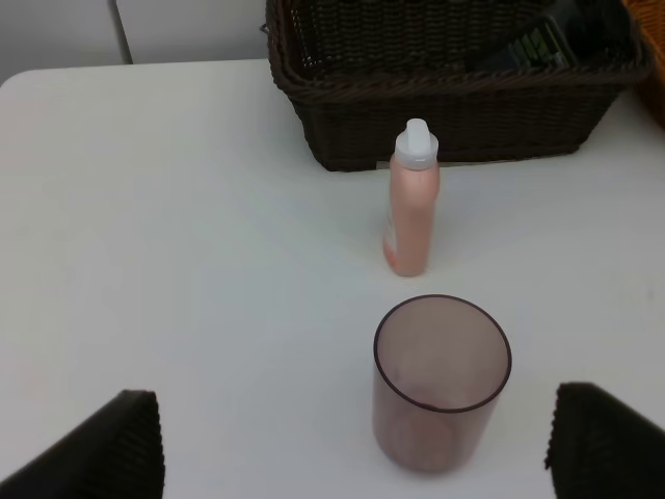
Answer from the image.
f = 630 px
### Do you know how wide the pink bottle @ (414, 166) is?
3.1 centimetres

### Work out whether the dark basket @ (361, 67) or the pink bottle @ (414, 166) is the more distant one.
The dark basket

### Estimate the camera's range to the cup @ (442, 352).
36.9 centimetres

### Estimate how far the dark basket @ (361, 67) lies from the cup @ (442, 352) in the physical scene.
35.4 centimetres

